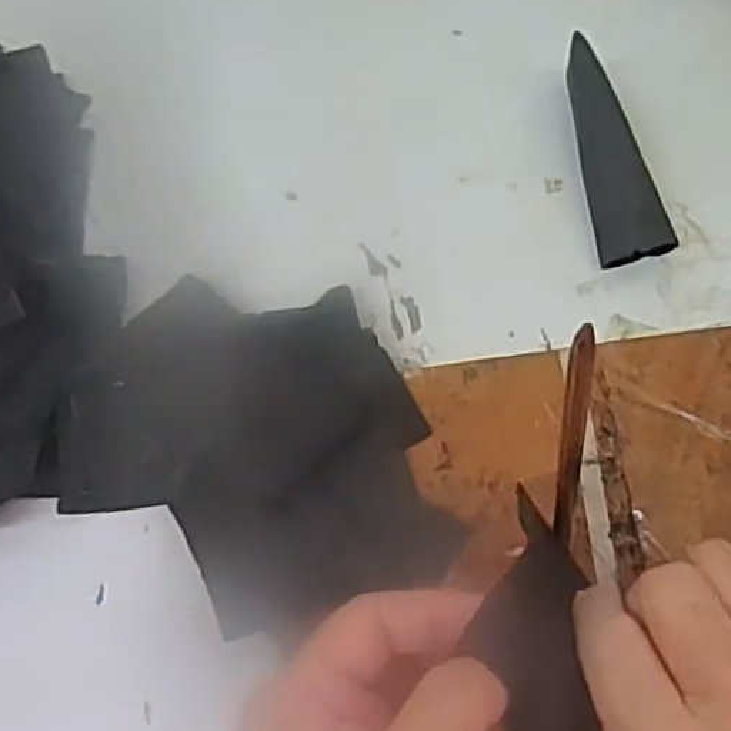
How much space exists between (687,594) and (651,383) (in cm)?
17.6

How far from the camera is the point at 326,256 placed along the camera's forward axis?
0.45m

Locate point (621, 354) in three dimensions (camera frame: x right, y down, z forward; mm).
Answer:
(115, -5, 399)

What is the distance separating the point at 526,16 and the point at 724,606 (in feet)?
1.13

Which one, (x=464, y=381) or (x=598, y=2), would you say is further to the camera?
(x=598, y=2)

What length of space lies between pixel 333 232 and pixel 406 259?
3.7 cm

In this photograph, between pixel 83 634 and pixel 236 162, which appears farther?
pixel 236 162

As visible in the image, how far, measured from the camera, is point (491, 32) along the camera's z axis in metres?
0.48

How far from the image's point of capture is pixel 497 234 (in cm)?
44.5

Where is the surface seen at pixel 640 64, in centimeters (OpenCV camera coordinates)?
(14.0, -15.1, 45.8)

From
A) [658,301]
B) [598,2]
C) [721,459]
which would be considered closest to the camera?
[721,459]

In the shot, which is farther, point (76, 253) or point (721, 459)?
point (76, 253)

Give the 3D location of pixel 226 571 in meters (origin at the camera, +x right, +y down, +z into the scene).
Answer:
(-0.054, 0.085, 0.391)

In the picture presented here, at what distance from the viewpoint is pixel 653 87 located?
0.45m

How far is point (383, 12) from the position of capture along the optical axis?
0.50 metres

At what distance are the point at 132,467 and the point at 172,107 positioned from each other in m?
0.19

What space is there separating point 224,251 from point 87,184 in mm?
78

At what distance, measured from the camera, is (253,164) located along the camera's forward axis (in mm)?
475

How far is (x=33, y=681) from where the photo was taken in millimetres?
408

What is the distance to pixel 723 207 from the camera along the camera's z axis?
429mm

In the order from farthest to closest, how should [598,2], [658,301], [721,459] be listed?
[598,2]
[658,301]
[721,459]

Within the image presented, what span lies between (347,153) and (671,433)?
0.21 metres

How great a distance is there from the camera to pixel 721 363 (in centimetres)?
39.2
